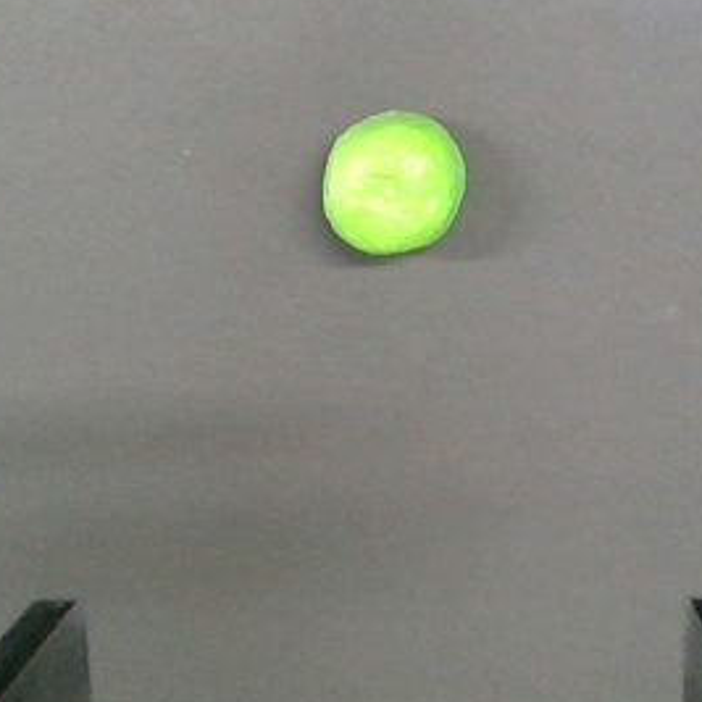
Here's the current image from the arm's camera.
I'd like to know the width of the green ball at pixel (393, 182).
about 2.9in
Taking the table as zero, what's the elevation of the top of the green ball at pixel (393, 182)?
about 2.3in
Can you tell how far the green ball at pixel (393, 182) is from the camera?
about 20.5in
